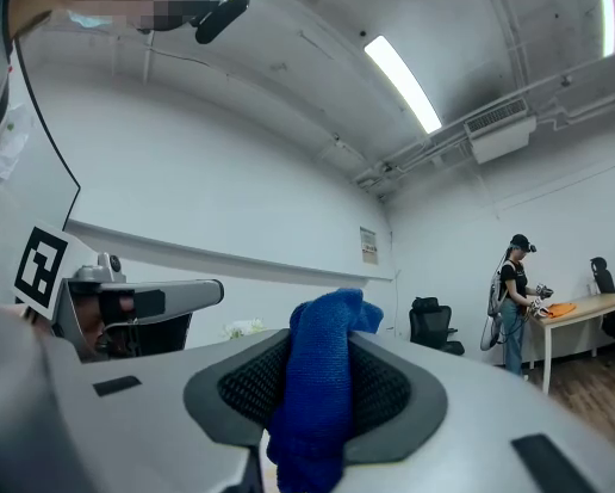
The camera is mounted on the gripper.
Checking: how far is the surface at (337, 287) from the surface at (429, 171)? 2.55 m
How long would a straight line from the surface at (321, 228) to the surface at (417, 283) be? 1.83 m
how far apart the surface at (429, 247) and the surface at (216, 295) 3.07 m
